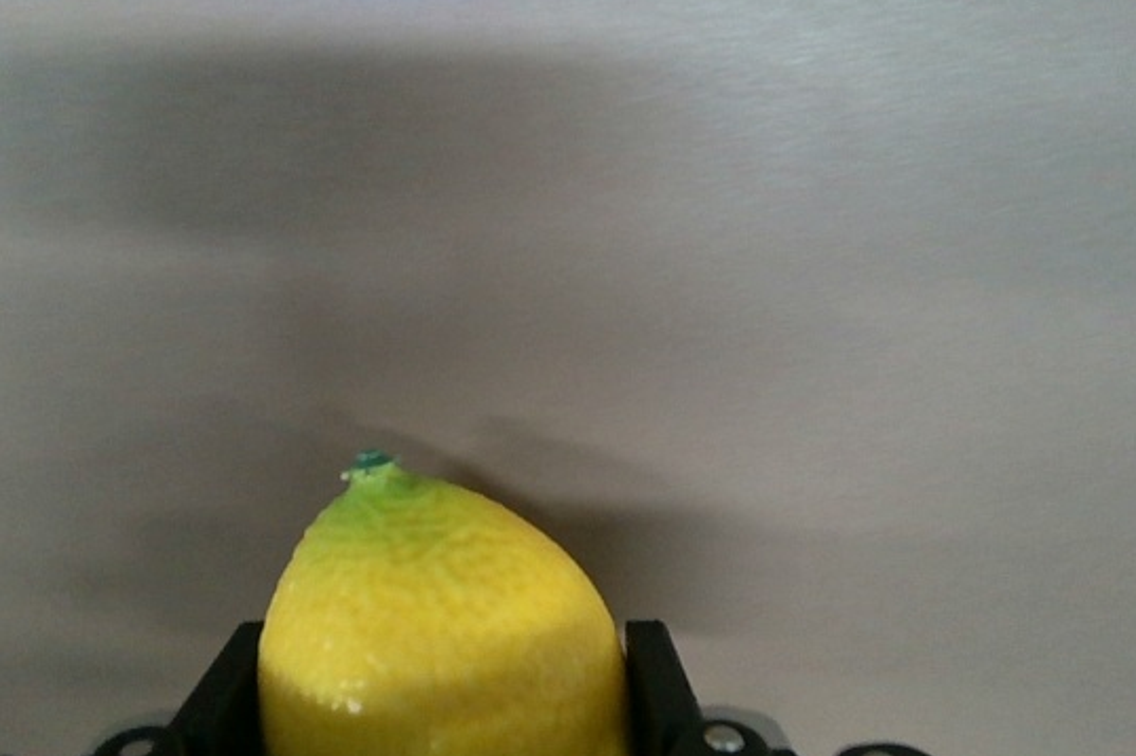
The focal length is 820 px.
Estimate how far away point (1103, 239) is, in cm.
14.2
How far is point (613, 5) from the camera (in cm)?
13.2
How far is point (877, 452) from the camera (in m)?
0.157
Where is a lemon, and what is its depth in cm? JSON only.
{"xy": [444, 706], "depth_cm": 11.4}
